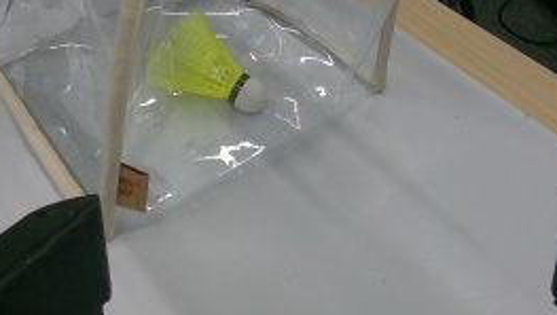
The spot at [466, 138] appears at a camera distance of 35.2 cm.
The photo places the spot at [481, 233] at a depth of 29.9 cm.
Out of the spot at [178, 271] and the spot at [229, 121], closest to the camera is the spot at [178, 271].
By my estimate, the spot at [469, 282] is 27.7 cm from the camera.
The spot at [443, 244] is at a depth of 29.4 cm.
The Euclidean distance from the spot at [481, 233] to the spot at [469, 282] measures 3.9 cm.
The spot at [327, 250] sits 28.9 cm from the camera.
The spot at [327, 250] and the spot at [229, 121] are 12.9 cm apart.
